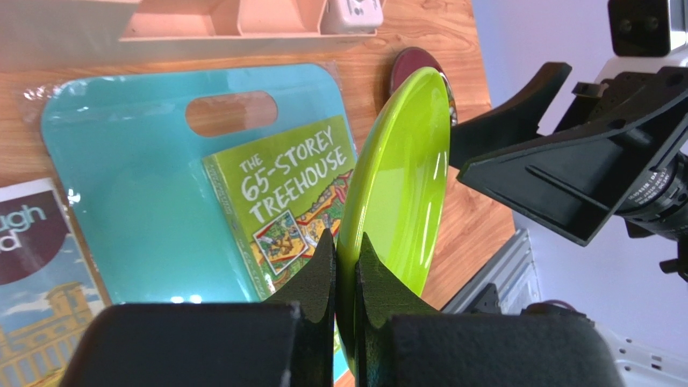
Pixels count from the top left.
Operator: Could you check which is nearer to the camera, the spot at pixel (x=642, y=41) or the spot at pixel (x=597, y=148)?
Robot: The spot at pixel (x=597, y=148).
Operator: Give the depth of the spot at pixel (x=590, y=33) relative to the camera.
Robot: Approximately 556 millimetres.
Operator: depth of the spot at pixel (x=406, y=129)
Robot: Approximately 177 millimetres.
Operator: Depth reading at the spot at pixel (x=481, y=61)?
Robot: Approximately 635 millimetres.
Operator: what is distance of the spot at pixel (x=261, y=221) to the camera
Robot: Approximately 267 millimetres.
